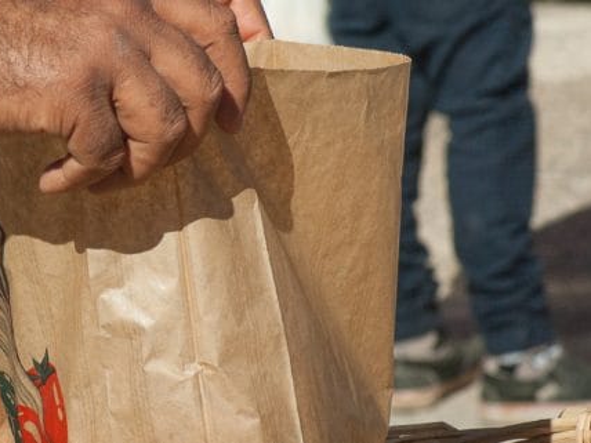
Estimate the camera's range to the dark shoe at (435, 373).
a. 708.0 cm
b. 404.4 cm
b

